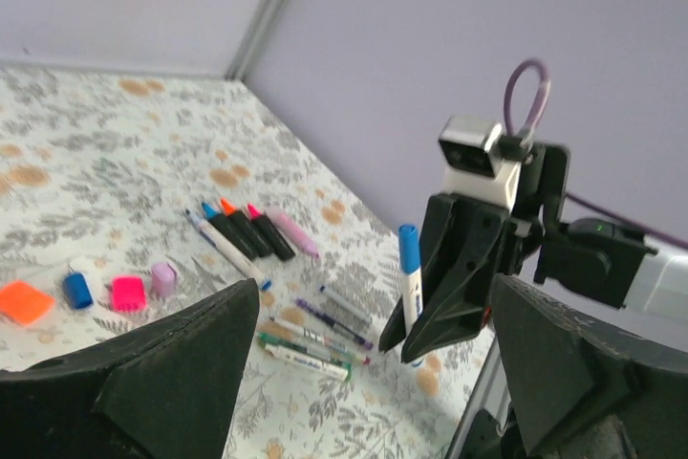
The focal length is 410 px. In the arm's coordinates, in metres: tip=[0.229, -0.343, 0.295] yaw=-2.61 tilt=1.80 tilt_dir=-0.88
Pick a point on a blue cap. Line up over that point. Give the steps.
Blue cap: pixel (407, 231)
Where the gripper would land: below the picture
Error right in the picture ≈ 0.036 m
Error up in the picture ≈ 0.089 m
Picture right, in the arm's axes = (cos(yaw), sin(yaw)) = (cos(-2.61), sin(-2.61)) = (-0.862, -0.507)
Picture up, in the arm's axes = (-sin(yaw), cos(yaw)) = (0.507, -0.862)
Move = error right × picture right + error up × picture up = 0.036 × (-0.862, -0.507) + 0.089 × (0.507, -0.862) = (0.014, -0.095) m
Goal = tip + move = (0.229, -0.343) + (0.014, -0.095) = (0.243, -0.438) m
Distance to move = √(0.014² + (-0.095)²) = 0.096 m
Lined up before moving (within 0.02 m)? 0.096 ≥ 0.02, so no
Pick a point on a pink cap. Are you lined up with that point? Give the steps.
Pink cap: pixel (162, 273)
Where the gripper would land: below the picture
Error right in the picture ≈ -0.084 m
Error up in the picture ≈ 0.185 m
Picture right, in the arm's axes = (cos(yaw), sin(yaw)) = (cos(-2.61), sin(-2.61)) = (-0.862, -0.507)
Picture up, in the arm's axes = (-sin(yaw), cos(yaw)) = (0.507, -0.862)
Move = error right × picture right + error up × picture up = -0.084 × (-0.862, -0.507) + 0.185 × (0.507, -0.862) = (0.166, -0.117) m
Goal = tip + move = (0.229, -0.343) + (0.166, -0.117) = (0.395, -0.460) m
Distance to move = √(0.166² + (-0.117)²) = 0.203 m
Lined up (within 0.02 m)? 0.203 ≥ 0.02, so no
